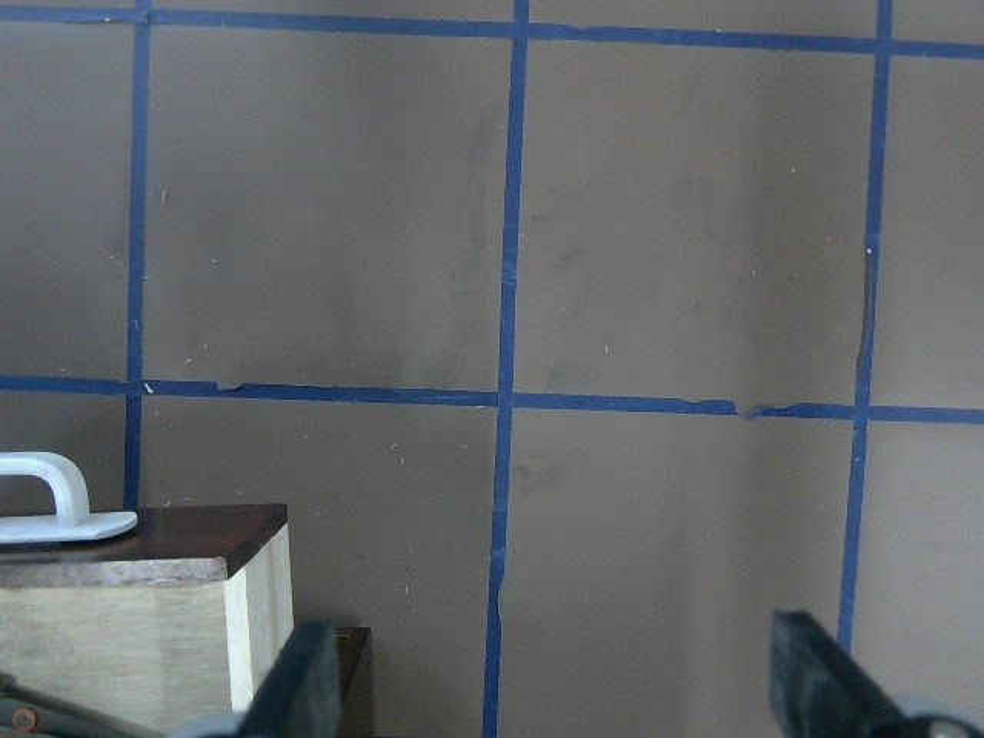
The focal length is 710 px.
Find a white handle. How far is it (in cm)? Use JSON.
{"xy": [42, 465], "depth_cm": 35.1}
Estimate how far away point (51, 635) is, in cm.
35.0
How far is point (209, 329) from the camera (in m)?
0.47
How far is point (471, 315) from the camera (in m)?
0.47
